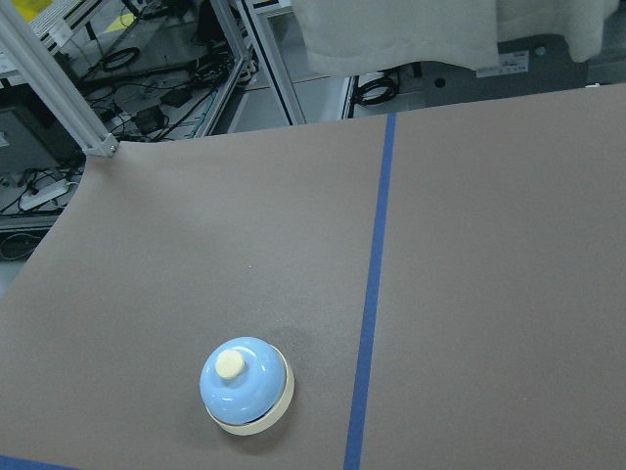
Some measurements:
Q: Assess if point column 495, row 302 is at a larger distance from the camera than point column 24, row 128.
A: nope
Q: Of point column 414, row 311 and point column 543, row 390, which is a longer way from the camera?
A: point column 414, row 311
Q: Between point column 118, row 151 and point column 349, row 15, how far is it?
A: 62.5 cm
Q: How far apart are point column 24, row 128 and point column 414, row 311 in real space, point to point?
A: 199.1 cm
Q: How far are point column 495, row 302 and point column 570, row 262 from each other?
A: 6.3 cm
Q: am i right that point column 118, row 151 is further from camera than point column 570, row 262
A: yep
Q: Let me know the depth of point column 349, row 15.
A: 99.5 cm
